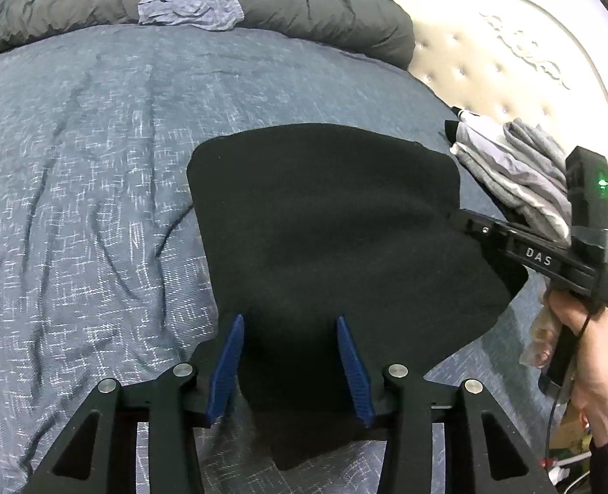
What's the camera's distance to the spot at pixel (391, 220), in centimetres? Approximately 16.2 cm.
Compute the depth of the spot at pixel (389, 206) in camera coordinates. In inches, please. About 6.5 in from the camera.
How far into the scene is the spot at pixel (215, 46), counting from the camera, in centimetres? I'd estimate 38.7 cm.
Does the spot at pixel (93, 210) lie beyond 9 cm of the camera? Yes
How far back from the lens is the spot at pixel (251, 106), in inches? It's 11.6 in away.
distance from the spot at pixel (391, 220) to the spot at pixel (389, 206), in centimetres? Approximately 1.0 cm.
